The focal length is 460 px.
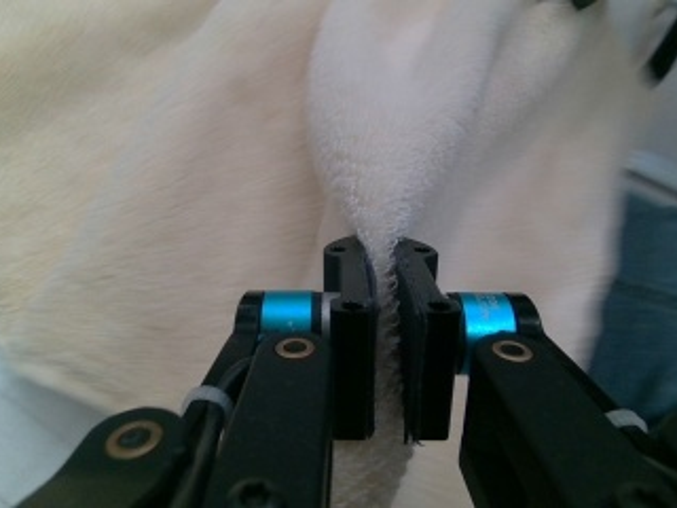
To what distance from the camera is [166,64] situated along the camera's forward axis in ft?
0.77

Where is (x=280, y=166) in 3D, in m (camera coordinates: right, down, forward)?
(-0.023, -0.035, 0.182)

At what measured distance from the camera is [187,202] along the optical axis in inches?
6.70

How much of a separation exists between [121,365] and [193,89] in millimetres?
115

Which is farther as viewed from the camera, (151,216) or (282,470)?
(151,216)

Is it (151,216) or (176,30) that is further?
(176,30)

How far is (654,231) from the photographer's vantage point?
0.30 metres

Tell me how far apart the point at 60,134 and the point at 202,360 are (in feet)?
0.42

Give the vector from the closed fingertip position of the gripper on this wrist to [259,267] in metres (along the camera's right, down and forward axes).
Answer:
(-0.036, -0.003, 0.048)

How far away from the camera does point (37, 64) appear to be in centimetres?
22.3

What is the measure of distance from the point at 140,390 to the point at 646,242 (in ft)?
1.02

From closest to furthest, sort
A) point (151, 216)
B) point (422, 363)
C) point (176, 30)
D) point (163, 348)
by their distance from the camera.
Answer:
point (422, 363)
point (163, 348)
point (151, 216)
point (176, 30)

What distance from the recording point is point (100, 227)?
0.17 metres

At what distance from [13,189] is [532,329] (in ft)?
0.65

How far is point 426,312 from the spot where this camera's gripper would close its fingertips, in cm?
3.7

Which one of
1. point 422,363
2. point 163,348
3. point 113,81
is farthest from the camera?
point 113,81

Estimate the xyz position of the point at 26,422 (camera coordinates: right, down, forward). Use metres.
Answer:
(-0.095, 0.051, 0.137)

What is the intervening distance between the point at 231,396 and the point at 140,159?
0.463 feet

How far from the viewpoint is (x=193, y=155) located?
178 mm

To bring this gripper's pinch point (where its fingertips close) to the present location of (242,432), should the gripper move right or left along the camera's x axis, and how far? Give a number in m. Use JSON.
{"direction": "left", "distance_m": 0.020}

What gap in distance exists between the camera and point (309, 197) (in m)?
0.17

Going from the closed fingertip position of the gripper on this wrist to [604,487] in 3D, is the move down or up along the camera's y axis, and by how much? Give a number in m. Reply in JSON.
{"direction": "down", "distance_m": 0.017}

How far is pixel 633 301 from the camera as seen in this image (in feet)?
0.94

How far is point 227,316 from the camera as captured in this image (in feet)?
0.53

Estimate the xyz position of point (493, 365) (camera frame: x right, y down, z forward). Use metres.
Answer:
(0.023, 0.016, 0.067)

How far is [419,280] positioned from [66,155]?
6.93 inches
